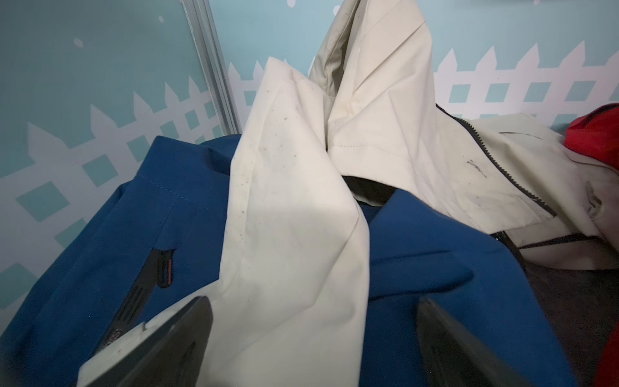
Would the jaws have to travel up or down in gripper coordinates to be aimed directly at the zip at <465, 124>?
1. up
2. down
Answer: 1
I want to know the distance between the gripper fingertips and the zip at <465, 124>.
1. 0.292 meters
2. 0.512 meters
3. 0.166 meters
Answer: 1
